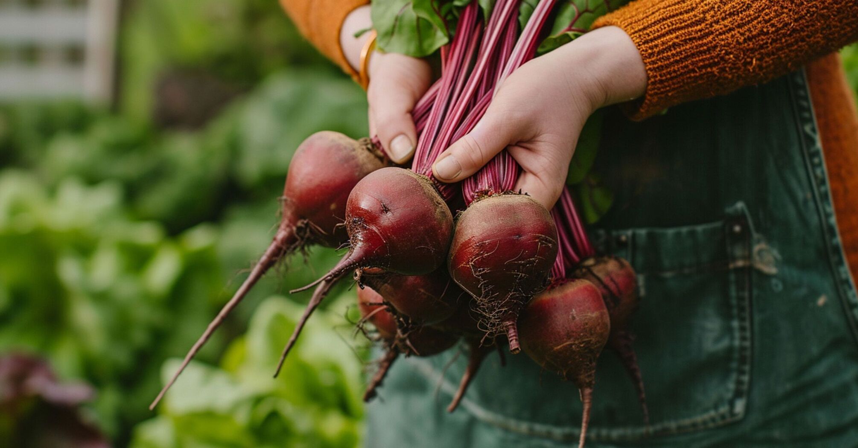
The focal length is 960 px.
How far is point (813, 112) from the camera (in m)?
0.615
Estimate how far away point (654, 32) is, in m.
0.549
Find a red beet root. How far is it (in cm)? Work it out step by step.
Pixel: (306, 208)
Endpoints: (152, 407), (360, 139)
Size in pixels = √((360 - 152)² + (407 - 139)²) = 339 px
Real size ≈ 21.0 cm
Distance from the camera = focal length × real size / size in pixels = 960 × 21.0 / 339 = 59.5 cm
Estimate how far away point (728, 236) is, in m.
0.626
